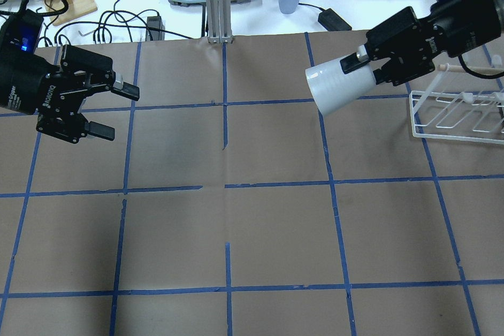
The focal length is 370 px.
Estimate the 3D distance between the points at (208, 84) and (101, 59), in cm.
57.5
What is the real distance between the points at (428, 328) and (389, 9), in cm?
97.8
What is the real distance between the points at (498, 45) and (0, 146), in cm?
135.2
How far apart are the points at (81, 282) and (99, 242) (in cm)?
9.5
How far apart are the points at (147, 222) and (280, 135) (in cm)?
38.9
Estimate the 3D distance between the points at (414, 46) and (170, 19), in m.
0.93
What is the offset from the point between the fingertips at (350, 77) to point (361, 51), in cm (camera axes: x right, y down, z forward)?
-0.1, -2.0, -4.9
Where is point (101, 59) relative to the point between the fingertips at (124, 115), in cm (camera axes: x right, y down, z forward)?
-1.0, -5.3, -7.6
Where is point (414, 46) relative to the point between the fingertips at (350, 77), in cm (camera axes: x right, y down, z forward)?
5.9, -1.8, -7.1
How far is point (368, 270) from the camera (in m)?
0.78
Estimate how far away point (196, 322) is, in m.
0.76
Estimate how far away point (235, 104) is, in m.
0.98
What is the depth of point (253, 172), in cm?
89.8
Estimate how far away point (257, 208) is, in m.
0.86
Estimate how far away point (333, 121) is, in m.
0.94
